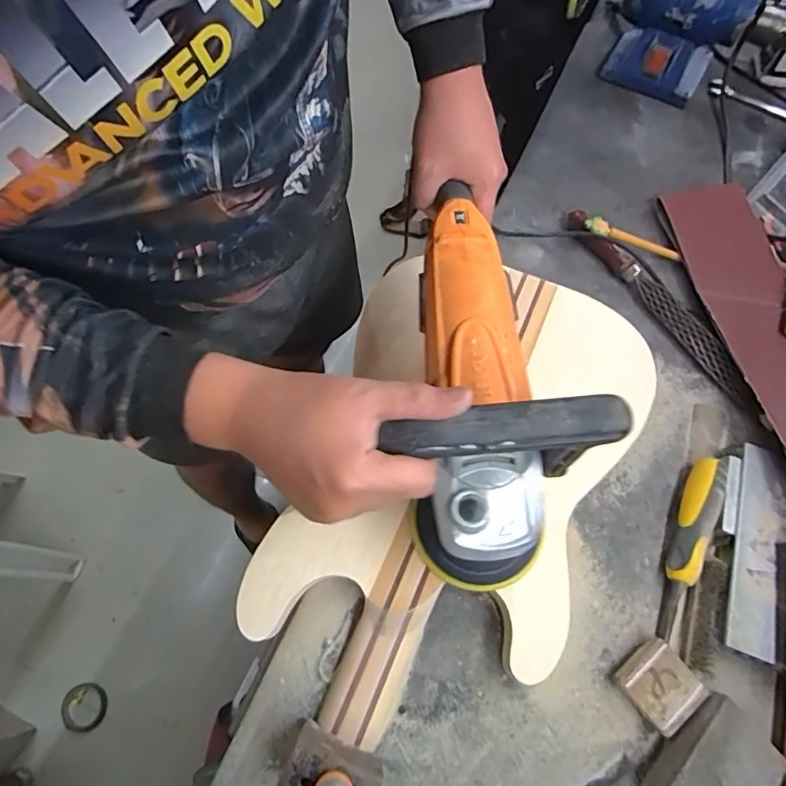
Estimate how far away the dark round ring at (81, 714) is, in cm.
108.1
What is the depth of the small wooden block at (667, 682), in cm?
43.0
